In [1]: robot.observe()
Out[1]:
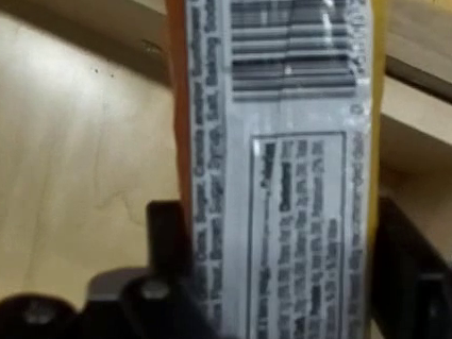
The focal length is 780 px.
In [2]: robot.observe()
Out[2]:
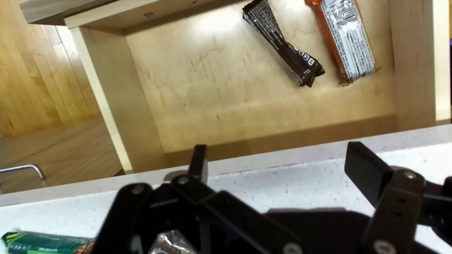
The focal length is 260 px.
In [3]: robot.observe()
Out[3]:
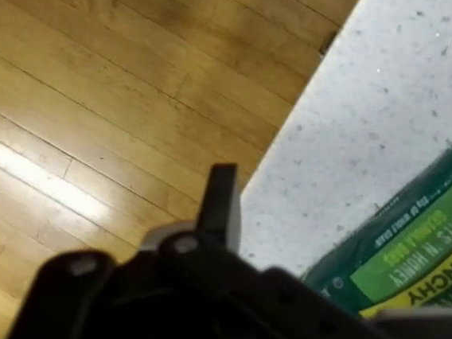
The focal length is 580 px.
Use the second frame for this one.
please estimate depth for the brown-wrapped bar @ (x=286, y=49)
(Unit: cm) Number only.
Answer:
30.9
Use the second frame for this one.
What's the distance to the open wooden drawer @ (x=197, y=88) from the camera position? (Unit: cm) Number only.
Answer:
37.7
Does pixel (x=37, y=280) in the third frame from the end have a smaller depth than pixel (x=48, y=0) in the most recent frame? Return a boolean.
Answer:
true
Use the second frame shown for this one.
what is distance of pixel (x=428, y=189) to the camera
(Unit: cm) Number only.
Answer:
10.7
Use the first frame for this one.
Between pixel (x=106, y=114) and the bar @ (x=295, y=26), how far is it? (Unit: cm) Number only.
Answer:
20.3
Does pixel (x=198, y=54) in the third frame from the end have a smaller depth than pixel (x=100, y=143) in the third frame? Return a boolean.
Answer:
true
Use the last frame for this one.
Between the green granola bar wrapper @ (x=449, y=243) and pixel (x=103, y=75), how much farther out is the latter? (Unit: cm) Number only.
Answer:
99.4
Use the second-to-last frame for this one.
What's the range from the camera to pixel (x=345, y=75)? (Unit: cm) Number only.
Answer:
31.7
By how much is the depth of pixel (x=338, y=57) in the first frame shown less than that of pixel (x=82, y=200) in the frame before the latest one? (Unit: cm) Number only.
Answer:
13.3
